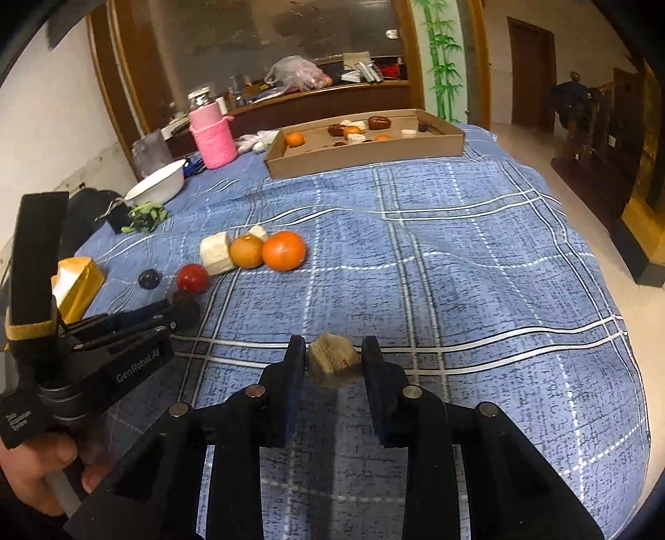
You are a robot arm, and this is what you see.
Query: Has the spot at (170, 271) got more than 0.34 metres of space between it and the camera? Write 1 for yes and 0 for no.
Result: 0
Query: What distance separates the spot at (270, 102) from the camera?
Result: About 71.9 centimetres.
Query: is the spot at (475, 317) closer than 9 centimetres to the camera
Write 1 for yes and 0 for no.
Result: 0
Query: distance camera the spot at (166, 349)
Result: Around 11.0 centimetres.
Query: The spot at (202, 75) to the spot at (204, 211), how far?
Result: About 109.0 centimetres apart.
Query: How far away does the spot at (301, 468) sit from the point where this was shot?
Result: Estimated at 10.3 centimetres.
